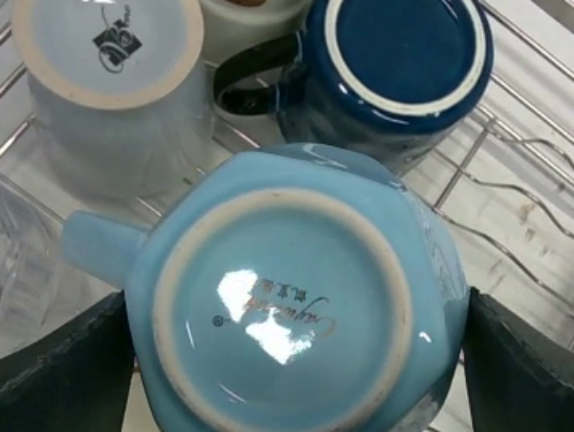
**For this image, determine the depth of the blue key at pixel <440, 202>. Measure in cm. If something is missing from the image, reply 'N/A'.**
N/A

**Is the navy mug at pixel <392, 36> set back farther from the camera than the spot at <560, 206>? If something is missing from the image, reply 'N/A'.**
no

**Do you have the upside-down light blue cup in sight?**
yes

**Distance of the grey-blue cup at pixel <112, 36> from the lens (cm)? If something is missing from the image, reply 'N/A'.**
23.5 centimetres

